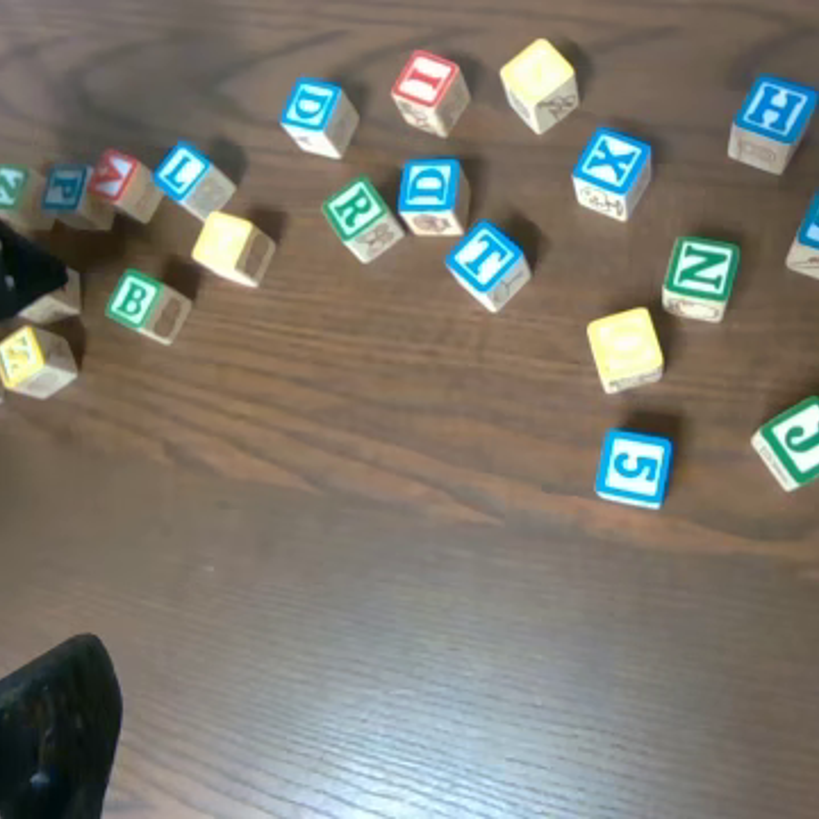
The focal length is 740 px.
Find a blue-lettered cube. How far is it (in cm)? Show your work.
Pixel: (613, 169)
Edges: (594, 210), (631, 136)
Span in pixels = sqrt((631 - 594)^2 + (210 - 136)^2) = 83 px
Real span: about 4.0 cm
Distance = focal length * real span / span in pixels = 740 * 4.0 / 83 = 35.7 cm
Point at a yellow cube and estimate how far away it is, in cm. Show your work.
Pixel: (622, 333)
Edges: (616, 314), (636, 386)
Span in pixels = sqrt((636 - 616)^2 + (386 - 314)^2) = 75 px
Real span: about 3.6 cm
Distance = focal length * real span / span in pixels = 740 * 3.6 / 75 = 35.5 cm
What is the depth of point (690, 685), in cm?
34.1
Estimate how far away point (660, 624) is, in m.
0.350
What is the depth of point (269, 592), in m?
0.400
